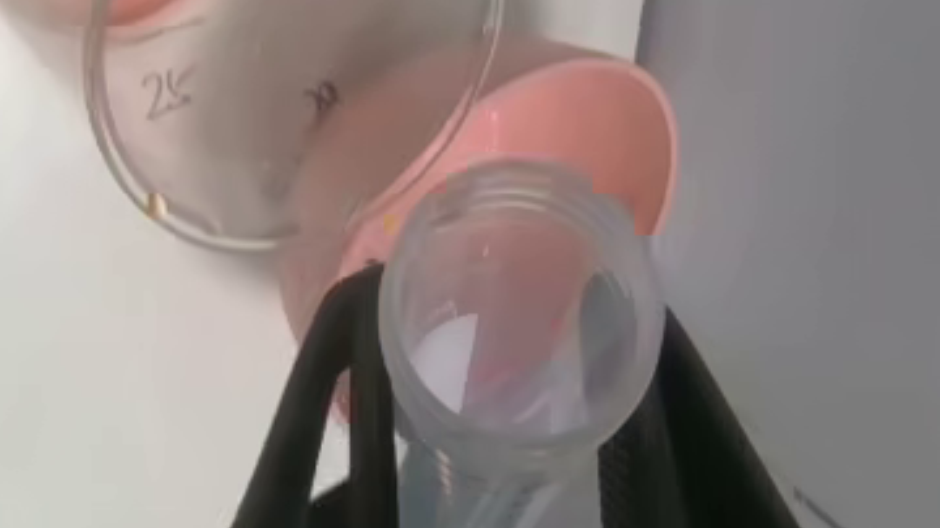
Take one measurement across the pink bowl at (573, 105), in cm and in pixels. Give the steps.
Real size ≈ 12.7 cm
Opposite edges: (298, 215), (669, 107)
Size in pixels = sqrt((669 - 298)^2 + (215 - 107)^2) = 386 px
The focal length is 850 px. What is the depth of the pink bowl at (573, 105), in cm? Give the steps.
Depth = focal length * real size / size in pixels = 850 * 12.7 / 386 = 28.0 cm
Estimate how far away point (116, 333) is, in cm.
28.7
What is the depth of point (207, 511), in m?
0.38
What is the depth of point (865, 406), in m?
0.36
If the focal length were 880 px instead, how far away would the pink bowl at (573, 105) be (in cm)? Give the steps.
Depth = focal length * real size / size in pixels = 880 * 12.7 / 386 = 29.0 cm
